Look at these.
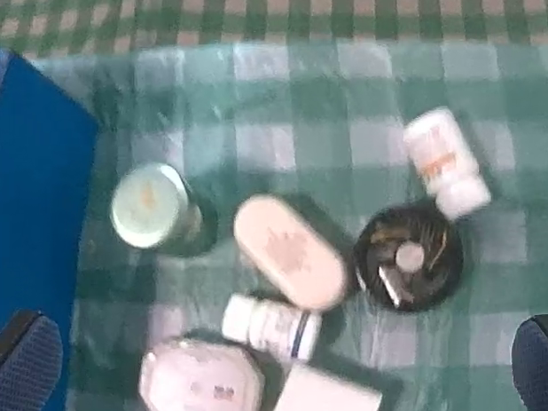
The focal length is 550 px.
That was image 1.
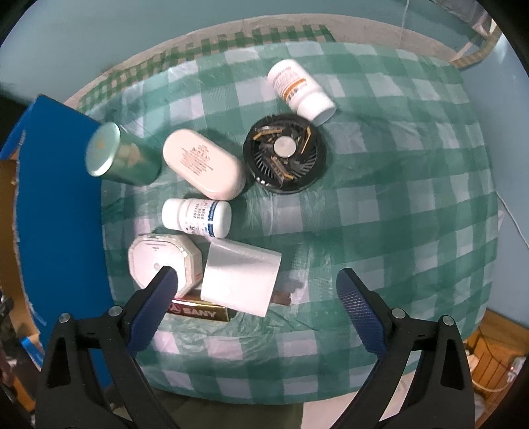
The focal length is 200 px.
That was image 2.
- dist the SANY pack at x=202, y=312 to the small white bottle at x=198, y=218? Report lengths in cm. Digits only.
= 8.0
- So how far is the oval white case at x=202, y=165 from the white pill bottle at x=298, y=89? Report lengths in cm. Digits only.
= 9.2
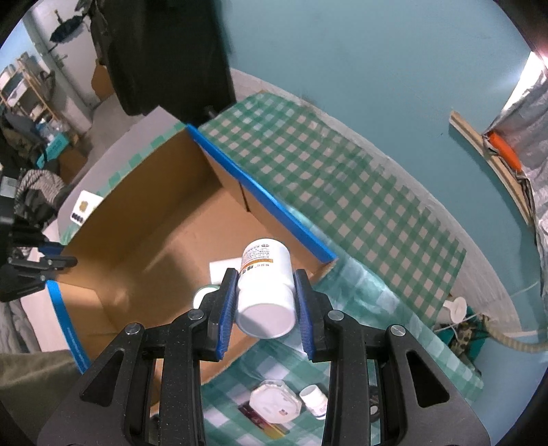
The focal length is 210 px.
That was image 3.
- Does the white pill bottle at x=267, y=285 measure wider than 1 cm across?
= Yes
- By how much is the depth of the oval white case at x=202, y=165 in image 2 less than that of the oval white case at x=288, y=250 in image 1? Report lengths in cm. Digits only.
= 14.8
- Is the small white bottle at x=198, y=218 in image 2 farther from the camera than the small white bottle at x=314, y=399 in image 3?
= No
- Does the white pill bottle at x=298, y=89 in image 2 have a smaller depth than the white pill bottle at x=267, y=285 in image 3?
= No
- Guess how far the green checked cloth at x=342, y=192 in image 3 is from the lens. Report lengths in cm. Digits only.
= 65.3
